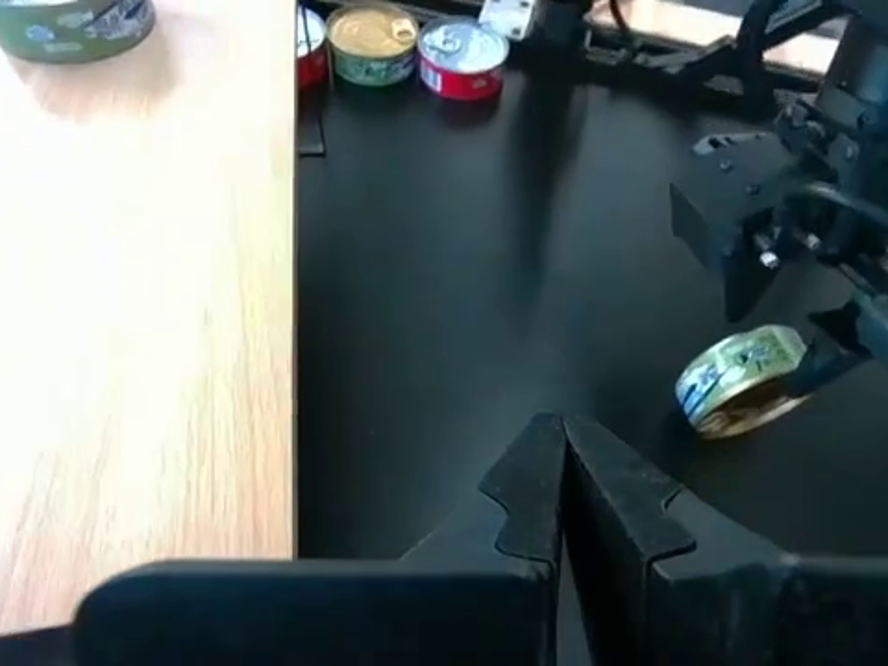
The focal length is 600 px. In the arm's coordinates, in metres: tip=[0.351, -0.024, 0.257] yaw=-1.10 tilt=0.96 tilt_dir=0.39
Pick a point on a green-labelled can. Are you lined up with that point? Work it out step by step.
Green-labelled can: at (49, 30)
Where the gripper would land if lowered vertically: (504, 590)
Error right in the picture ≈ -0.239 m
Error up in the picture ≈ 0.258 m
Picture right, in the arm's axes = (cos(yaw), sin(yaw)) = (cos(-1.10), sin(-1.10)) = (0.454, -0.891)
Picture up, in the arm's axes = (-sin(yaw), cos(yaw)) = (0.891, 0.454)
Move = error right × picture right + error up × picture up = -0.239 × (0.454, -0.891) + 0.258 × (0.891, 0.454) = (0.121, 0.330) m
New position = tip + move = (0.351, -0.024) + (0.121, 0.330) = (0.472, 0.306) m
Distance to move = √(0.121² + 0.330²) = 0.351 m
Lined up (within 0.02 m)? 0.351 ≥ 0.02, so no
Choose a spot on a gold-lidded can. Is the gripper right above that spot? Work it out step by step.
Gold-lidded can: at (731, 387)
Where the gripper would land if lowered vertically: (504, 590)
Error right in the picture ≈ 0.137 m
Error up in the picture ≈ 0.126 m
Picture right, in the arm's axes = (cos(yaw), sin(yaw)) = (cos(-1.10), sin(-1.10)) = (0.454, -0.891)
Picture up, in the arm's axes = (-sin(yaw), cos(yaw)) = (0.891, 0.454)
Move = error right × picture right + error up × picture up = 0.137 × (0.454, -0.891) + 0.126 × (0.891, 0.454) = (0.174, -0.065) m
New position = tip + move = (0.351, -0.024) + (0.174, -0.065) = (0.525, -0.089) m
Distance to move = √(0.174² + (-0.065)²) = 0.186 m
Lined up (within 0.02 m)? 0.186 ≥ 0.02, so no
